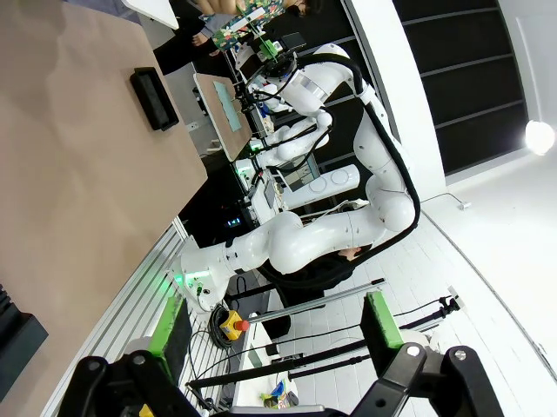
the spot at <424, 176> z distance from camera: 4516 millimetres
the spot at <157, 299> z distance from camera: 772 millimetres
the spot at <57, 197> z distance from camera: 387 millimetres
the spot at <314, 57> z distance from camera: 641 millimetres
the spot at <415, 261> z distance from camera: 3509 millimetres
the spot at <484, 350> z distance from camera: 2053 millimetres
